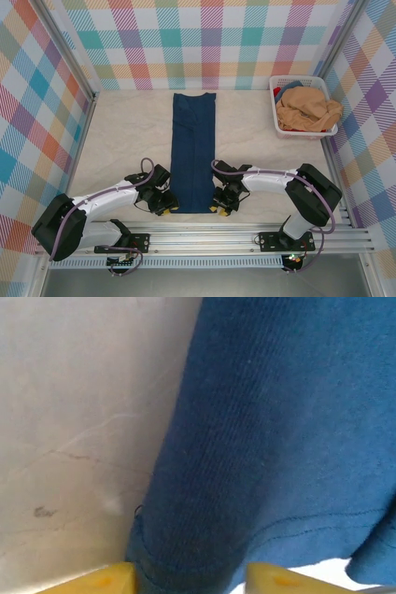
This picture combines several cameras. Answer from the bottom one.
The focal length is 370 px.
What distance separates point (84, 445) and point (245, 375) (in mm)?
34

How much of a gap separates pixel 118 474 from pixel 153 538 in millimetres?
16

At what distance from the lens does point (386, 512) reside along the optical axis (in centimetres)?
13.1

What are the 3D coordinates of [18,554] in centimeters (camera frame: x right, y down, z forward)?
(-4.1, 2.5, 8.2)

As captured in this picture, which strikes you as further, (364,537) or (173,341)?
(364,537)

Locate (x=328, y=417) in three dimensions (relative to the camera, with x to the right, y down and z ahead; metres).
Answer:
(0.033, -0.007, 0.093)

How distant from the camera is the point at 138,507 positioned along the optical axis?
0.292ft

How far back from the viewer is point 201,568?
0.084 m

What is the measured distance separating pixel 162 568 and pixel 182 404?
0.122ft

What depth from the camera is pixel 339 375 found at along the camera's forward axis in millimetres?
86

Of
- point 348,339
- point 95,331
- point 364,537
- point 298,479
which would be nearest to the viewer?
point 95,331

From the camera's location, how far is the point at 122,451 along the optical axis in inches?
3.02

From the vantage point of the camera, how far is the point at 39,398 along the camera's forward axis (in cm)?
6.3

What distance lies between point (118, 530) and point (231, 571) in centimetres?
3.0

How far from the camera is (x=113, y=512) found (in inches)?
3.39

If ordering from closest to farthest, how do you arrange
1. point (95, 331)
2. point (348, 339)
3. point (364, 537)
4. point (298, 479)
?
point (95, 331) → point (348, 339) → point (298, 479) → point (364, 537)

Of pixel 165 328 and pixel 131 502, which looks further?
pixel 131 502

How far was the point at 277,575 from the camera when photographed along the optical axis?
3.19 inches

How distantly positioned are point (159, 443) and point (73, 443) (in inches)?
0.72

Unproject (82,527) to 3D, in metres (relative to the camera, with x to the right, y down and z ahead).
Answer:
(-0.027, 0.019, 0.085)

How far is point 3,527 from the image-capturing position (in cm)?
7.6

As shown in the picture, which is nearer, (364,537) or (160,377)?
(160,377)

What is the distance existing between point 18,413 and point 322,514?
3.68 inches
